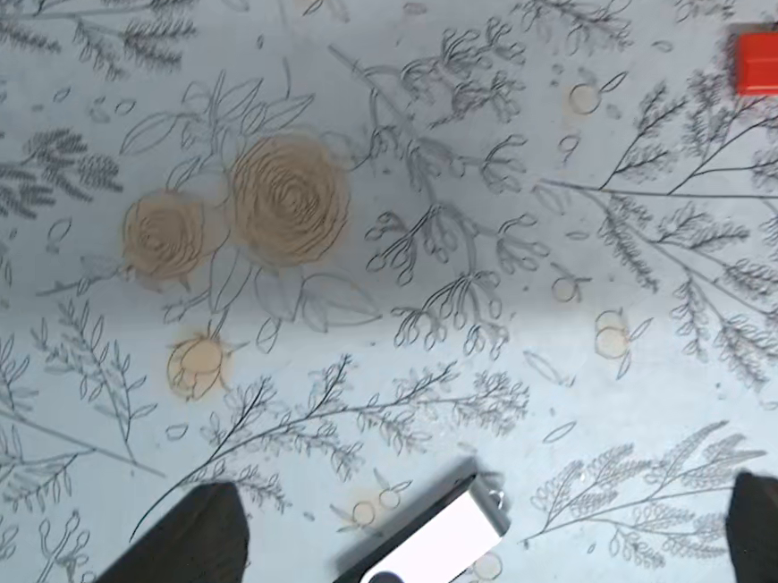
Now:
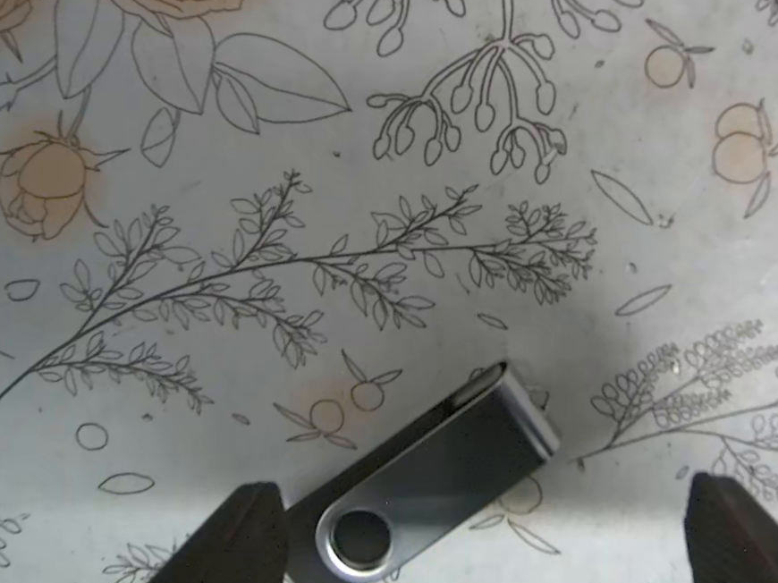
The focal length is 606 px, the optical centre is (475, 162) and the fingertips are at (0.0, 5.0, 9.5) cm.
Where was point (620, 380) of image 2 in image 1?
[548, 485]
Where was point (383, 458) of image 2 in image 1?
[400, 538]
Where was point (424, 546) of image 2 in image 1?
out of view
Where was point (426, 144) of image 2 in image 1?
[425, 337]
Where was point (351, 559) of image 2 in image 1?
out of view
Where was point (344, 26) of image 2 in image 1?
[378, 268]
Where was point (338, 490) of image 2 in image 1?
[371, 562]
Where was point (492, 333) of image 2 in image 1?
[467, 455]
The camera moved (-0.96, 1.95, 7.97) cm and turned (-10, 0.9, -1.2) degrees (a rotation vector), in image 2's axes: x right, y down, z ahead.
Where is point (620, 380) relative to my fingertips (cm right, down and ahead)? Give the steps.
Match in image 1: (548, 485)
Lens distortion: small
With the camera's turn undone = (548, 485) rotated by (10, -0.9, 1.2) degrees = (528, 360)
Parallax in x = 528 - 620 = -92 px
Pixels from centre = 528 - 475 = 53 px
Depth = (focal length · move right - pixels from centre · move ahead) / parallax = (606 · (-0.96) - 53 · 7.97) / (-92) = (-581.76 - 422.41) / (-92) = -1004.17 / (-92) = 10.9 cm
Right of the camera ≈ 2.6 cm
Down from the camera ≈ 3.7 cm
Offset = (right, down, depth) - fingertips = (2.6, 3.7, 10.9) - (0.0, 5.0, 9.5) = (2.6, -1.3, 1.4) cm
Is that point where the fingertips would close? no
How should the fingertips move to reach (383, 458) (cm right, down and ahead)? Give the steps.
Match in image 1: (400, 538)
Lens distortion: small, but non-square pixels can throw off triangulation
Depth ≈ 10.9 cm
Right of the camera ≈ -1.7 cm
Down from the camera ≈ 5.0 cm
Offset = (right, down, depth) - fingertips = (-1.7, 5.0, 10.9) - (0.0, 5.0, 9.5) = (-1.7, 0.0, 1.4) cm
Is that point where the fingertips would close? maybe
